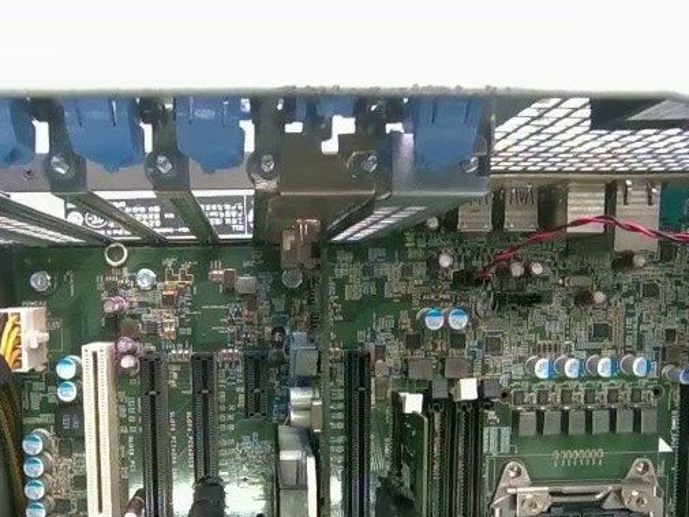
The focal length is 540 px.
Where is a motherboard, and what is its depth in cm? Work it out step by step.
Position in the image: (516, 392)
Opposite edges: (25, 448), (681, 413)
Apparent size = sqrt((681 - 25)^2 + (448 - 413)^2) = 657 px
True size ≈ 27.2 cm
Depth = focal length * true size / apparent size = 540 * 27.2 / 657 = 22.4 cm
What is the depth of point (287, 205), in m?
0.121
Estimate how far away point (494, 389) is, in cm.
20.3
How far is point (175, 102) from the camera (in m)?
0.095
